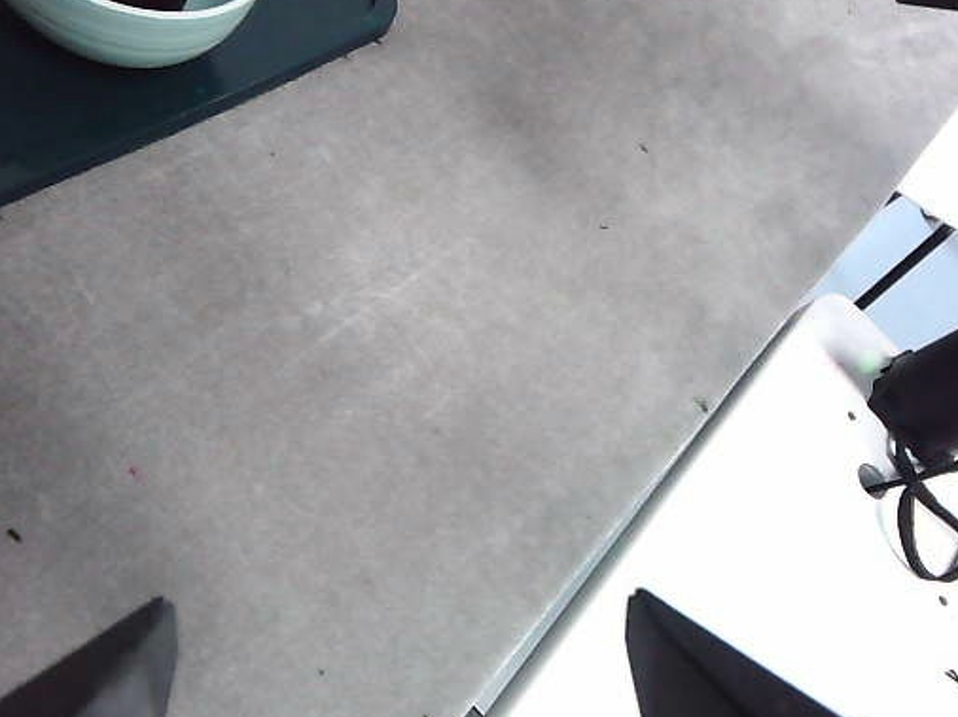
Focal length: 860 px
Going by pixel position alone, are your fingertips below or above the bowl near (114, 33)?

below

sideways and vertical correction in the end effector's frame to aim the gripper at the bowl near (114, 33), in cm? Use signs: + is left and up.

(10.9, 9.0)

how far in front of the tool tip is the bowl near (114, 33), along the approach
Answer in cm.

24.5

